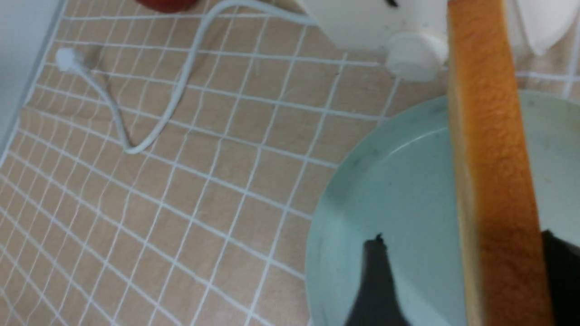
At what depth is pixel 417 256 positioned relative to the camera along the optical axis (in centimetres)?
22.2

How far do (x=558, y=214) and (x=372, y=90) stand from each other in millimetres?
141

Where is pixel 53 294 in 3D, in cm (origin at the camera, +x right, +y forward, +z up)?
(-27.3, 45.9, -13.9)

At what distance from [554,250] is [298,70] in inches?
9.99

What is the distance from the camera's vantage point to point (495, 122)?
0.10m

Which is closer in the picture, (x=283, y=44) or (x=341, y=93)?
(x=341, y=93)

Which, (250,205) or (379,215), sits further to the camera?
(250,205)

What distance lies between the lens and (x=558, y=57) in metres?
0.19

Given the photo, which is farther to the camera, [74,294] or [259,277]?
[74,294]

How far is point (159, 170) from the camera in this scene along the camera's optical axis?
412mm

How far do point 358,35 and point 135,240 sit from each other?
0.984 feet

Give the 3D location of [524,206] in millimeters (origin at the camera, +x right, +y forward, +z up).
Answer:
(50, 92, -8)

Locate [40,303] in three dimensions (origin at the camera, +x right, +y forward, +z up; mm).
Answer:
(-295, 471, -152)

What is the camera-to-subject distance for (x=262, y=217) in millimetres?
307

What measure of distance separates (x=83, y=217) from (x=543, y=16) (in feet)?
1.55

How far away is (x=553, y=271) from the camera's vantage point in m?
0.09

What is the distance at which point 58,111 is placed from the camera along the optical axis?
599mm

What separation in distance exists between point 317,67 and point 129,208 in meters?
0.25

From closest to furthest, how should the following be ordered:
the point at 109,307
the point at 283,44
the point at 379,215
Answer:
the point at 379,215, the point at 283,44, the point at 109,307

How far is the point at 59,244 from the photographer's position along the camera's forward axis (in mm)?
486

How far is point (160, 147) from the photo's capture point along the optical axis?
0.42 m

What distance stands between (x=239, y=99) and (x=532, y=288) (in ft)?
1.01

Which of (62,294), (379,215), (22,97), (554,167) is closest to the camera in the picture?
(554,167)
